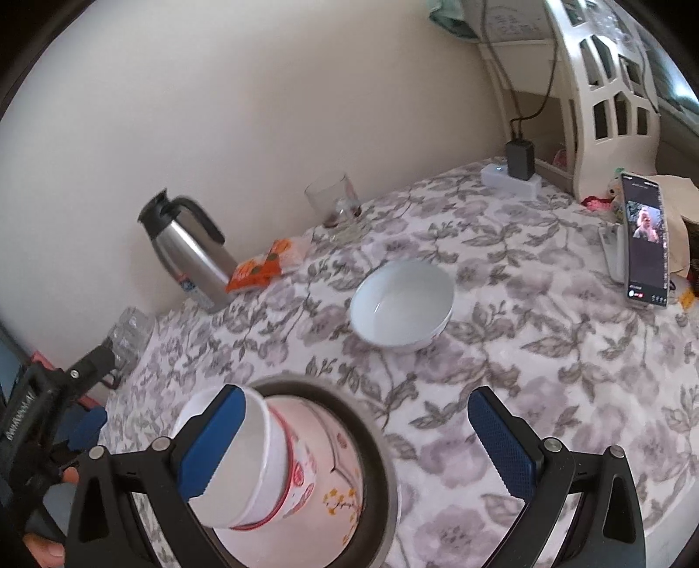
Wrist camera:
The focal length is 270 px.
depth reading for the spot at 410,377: 26.9 centimeters
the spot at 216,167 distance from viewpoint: 46.5 centimeters
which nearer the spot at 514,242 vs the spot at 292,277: the spot at 514,242
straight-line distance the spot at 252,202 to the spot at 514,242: 52.0 centimeters
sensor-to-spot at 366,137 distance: 47.8 centimeters
